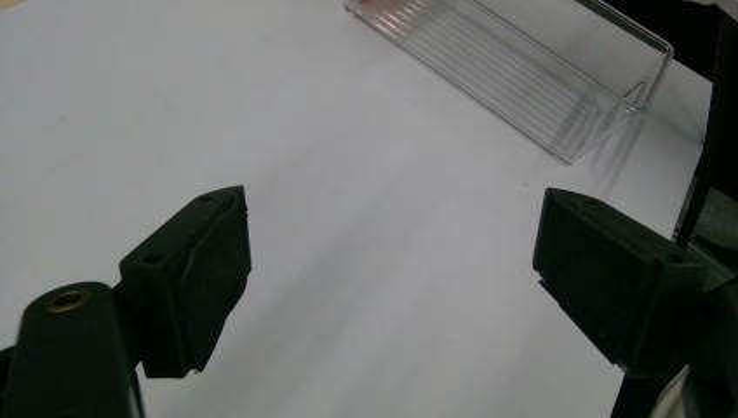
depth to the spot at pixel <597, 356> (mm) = 251
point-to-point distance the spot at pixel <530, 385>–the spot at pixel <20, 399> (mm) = 249
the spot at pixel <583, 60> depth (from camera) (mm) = 391
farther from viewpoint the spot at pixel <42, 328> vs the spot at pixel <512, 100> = spot at pixel <512, 100>
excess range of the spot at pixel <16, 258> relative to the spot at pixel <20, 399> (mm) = 158
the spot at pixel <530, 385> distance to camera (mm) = 233
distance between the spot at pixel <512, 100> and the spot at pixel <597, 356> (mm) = 217
